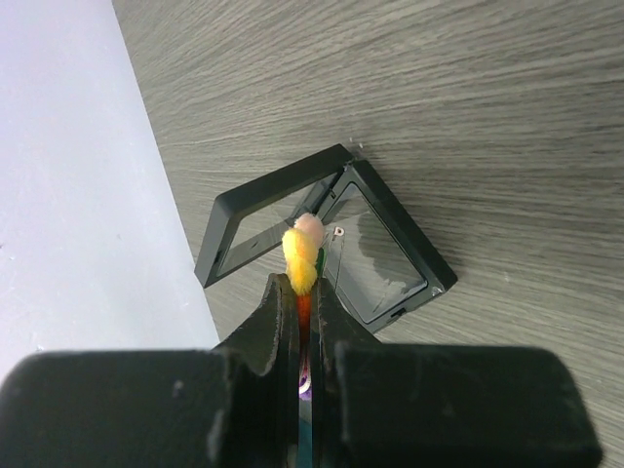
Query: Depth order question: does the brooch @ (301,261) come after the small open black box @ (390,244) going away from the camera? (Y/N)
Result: N
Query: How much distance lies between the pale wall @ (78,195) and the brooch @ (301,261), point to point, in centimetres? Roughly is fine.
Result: ~35 centimetres
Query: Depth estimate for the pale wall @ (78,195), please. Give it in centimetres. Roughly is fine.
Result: ~39 centimetres
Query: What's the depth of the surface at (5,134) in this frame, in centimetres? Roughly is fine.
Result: ~35 centimetres
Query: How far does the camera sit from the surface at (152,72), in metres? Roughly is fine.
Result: ~0.33 metres
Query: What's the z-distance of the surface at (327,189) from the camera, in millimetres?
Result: ~186 millimetres
